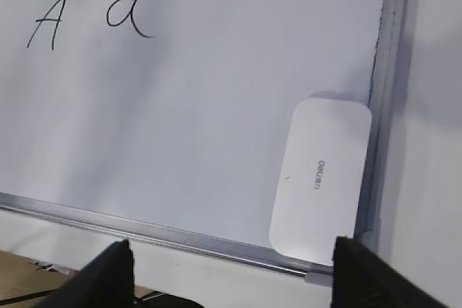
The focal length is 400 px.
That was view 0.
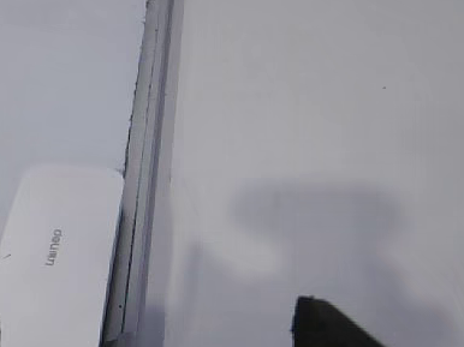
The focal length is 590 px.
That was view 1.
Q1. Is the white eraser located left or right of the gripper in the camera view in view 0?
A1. Right

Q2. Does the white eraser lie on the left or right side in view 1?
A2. Left

